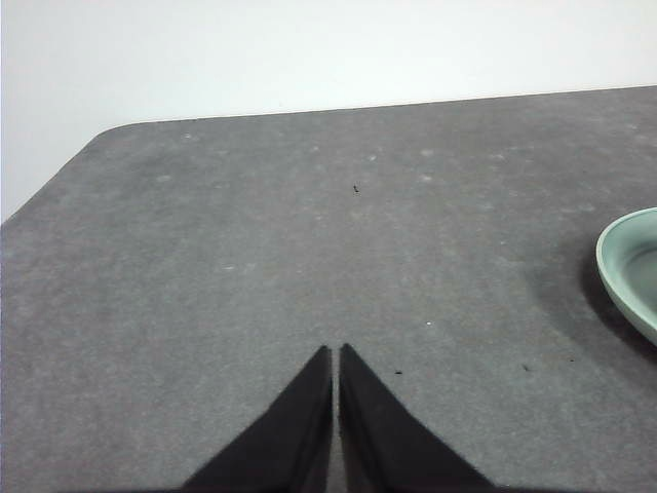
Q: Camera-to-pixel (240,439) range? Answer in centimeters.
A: 7.9 cm.
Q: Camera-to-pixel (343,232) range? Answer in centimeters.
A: 40.2 cm.
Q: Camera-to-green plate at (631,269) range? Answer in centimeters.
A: 33.9 cm.
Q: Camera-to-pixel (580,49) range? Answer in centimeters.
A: 67.7 cm.
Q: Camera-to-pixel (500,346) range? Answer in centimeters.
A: 28.1 cm.
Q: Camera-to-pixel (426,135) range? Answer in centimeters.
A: 59.0 cm.
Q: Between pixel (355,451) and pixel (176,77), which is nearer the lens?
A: Pixel (355,451).
